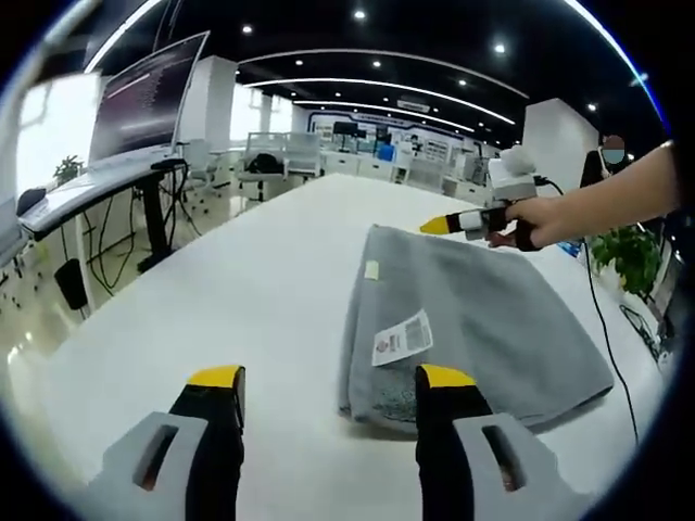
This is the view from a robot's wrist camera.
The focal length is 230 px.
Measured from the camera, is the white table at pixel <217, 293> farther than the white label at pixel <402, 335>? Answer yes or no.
yes

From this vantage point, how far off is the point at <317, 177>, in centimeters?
262.9cm

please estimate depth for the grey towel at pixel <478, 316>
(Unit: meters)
0.221m

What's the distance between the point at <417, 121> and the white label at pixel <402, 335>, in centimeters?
676.6cm

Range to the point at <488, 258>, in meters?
0.372m

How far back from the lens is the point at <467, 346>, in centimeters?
18.1cm

